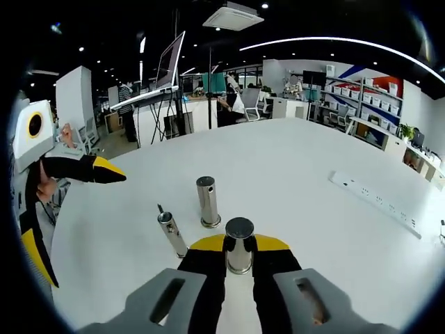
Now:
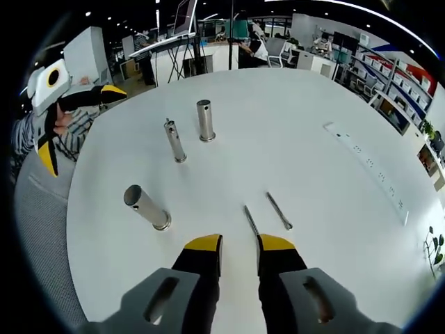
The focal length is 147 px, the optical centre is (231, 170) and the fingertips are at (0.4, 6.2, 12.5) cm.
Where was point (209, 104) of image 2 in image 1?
[213, 183]
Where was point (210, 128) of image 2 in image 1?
[214, 210]
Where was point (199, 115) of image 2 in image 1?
[201, 197]
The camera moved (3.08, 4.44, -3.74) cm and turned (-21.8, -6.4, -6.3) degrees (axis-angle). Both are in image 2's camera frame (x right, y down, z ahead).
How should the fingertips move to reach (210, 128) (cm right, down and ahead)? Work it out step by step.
In image 1: (214, 210)
Lens distortion: too large to triangulate
Estimated depth ≈ 21.6 cm
Right of the camera ≈ -3.2 cm
Down from the camera ≈ -6.3 cm
From the fingertips = (right, down, depth) − fingertips = (-3.2, -6.3, 21.6) − (0.4, 6.2, 12.5) = (-3.6, -12.5, 9.1) cm
Between the fingers? no
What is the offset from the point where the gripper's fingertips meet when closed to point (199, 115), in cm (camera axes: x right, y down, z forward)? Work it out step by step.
In image 1: (201, 197)
Lens distortion: too large to triangulate
Estimated depth ≈ 19.8 cm
Right of the camera ≈ -4.6 cm
Down from the camera ≈ -7.8 cm
From the fingertips = (right, down, depth) − fingertips = (-4.6, -7.8, 19.8) − (0.4, 6.2, 12.5) = (-5.0, -14.0, 7.3) cm
Between the fingers? no
